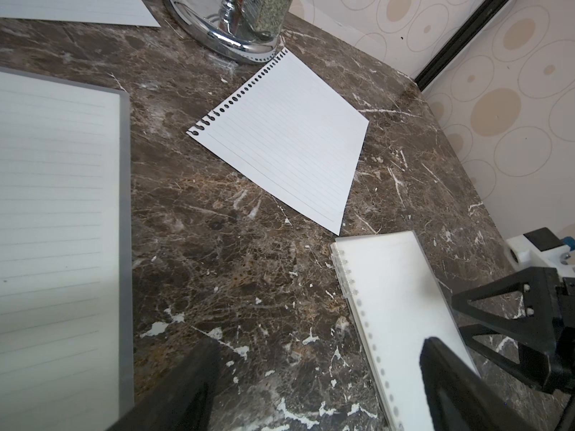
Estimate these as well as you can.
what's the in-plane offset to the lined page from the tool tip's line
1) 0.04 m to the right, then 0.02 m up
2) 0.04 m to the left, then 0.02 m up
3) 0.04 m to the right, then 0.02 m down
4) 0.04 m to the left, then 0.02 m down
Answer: 2
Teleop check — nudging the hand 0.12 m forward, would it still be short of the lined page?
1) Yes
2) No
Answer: 1
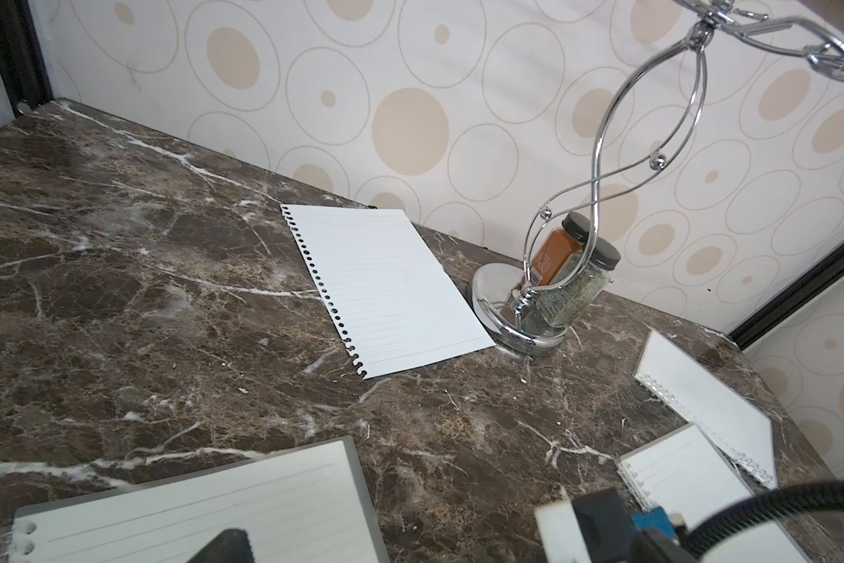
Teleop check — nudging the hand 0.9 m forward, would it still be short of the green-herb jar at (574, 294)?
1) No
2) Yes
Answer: 1
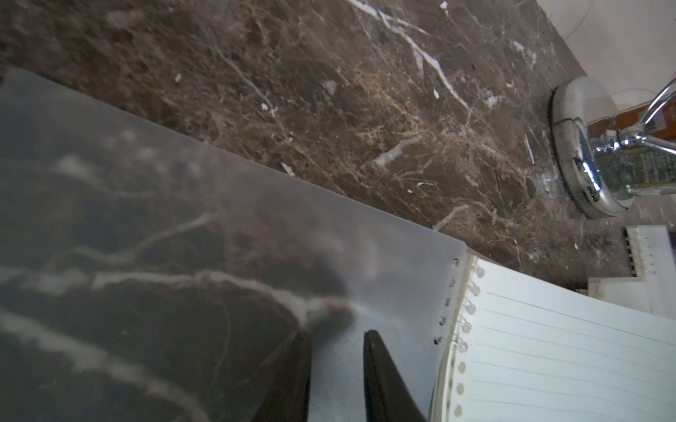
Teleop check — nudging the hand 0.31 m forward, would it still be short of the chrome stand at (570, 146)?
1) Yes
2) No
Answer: 2
